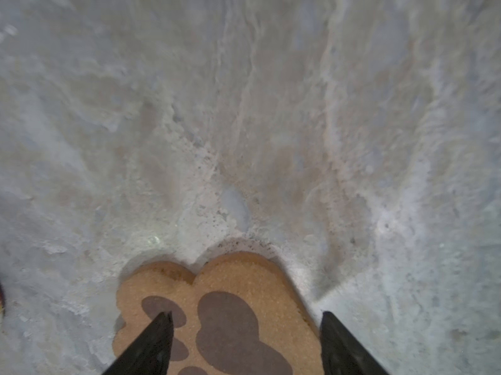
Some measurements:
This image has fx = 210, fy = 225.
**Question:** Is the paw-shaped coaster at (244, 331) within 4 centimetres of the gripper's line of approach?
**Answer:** Yes.

